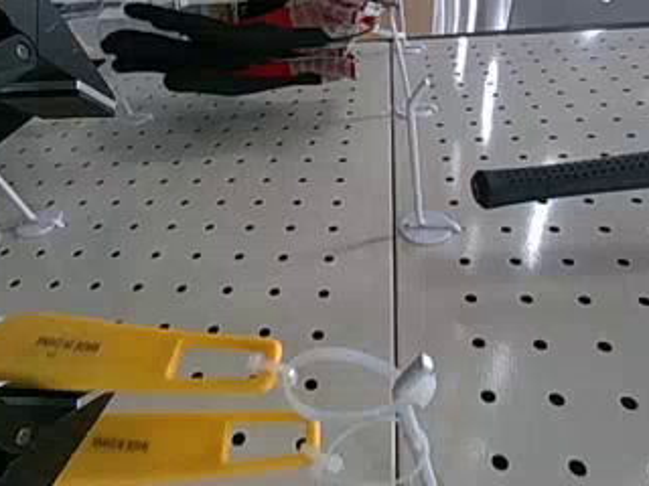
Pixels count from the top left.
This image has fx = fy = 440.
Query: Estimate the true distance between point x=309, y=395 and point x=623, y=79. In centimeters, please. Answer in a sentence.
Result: The distance separating point x=309, y=395 and point x=623, y=79 is roughly 44.2 centimeters.
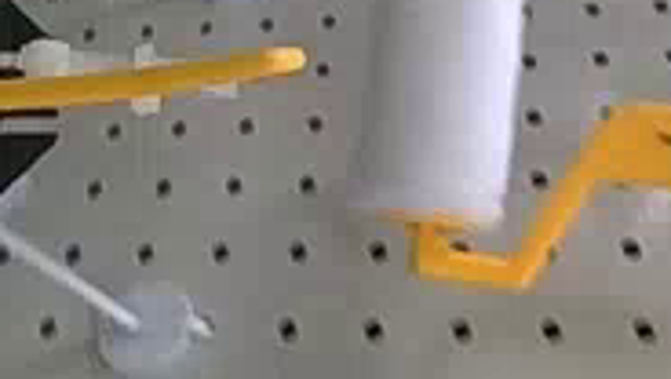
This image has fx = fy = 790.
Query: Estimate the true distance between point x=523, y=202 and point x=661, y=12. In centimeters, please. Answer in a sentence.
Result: The distance separating point x=523, y=202 and point x=661, y=12 is roughly 11.3 centimeters.
